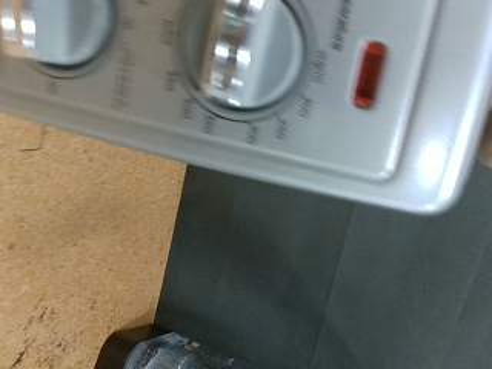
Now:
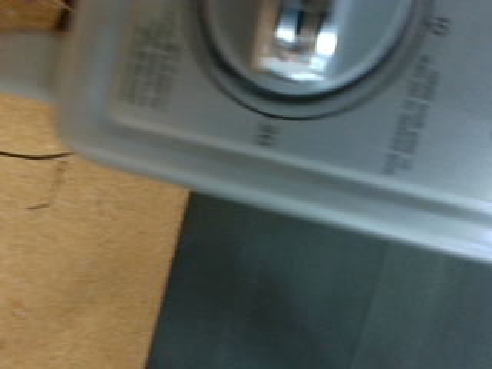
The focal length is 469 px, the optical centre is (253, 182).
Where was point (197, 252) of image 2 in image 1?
[199, 201]
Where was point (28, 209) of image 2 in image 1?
[20, 151]
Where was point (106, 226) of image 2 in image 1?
[99, 171]
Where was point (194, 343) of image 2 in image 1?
[200, 277]
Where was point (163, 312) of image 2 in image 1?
[175, 251]
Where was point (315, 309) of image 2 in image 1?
[297, 250]
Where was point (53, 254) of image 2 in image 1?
[48, 186]
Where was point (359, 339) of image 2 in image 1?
[333, 275]
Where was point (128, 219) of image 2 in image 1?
[121, 166]
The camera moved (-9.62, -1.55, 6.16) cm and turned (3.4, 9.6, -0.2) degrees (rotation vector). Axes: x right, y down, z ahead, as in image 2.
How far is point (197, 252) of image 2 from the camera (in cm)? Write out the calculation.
Match in image 1: (199, 201)
Lens distortion: small
Without the rotation = (199, 201) rotated by (-3.4, -9.6, 0.2) degrees = (116, 230)
Disparity in x = 116 - 197 = -81 px
Pixels from centre = 116 - 253 = -137 px
Depth = (focal length * move right - pixels from centre * move ahead) / disparity = (469 * (-9.62) - (-137) * 6.16) / (-81) = (-4511.78 - (-843.92)) / (-81) = -3667.86 / (-81) = 45.3 cm
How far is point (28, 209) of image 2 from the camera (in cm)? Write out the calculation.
Match in image 1: (20, 151)
Lens distortion: small
Without the rotation = (20, 151) rotated by (-3.4, -9.6, 0.2) degrees = (-87, 176)
Disparity in x = -87 - 28 = -115 px
Pixels from centre = -87 - 253 = -340 px
Depth = (focal length * move right - pixels from centre * move ahead) / disparity = (469 * (-9.62) - (-340) * 6.16) / (-115) = (-4511.78 - (-2094.4)) / (-115) = -2417.38 / (-115) = 21.0 cm
